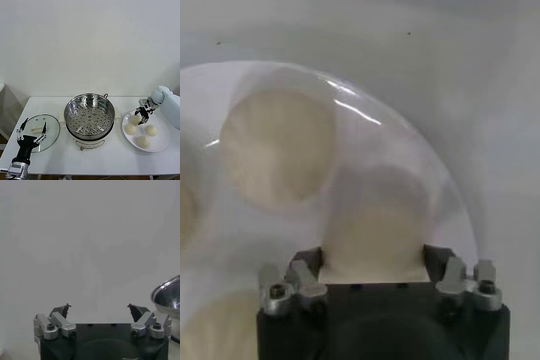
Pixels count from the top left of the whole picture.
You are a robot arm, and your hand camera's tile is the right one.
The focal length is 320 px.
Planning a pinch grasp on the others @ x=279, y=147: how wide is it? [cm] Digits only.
7.6
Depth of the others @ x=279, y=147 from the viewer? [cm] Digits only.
21.7
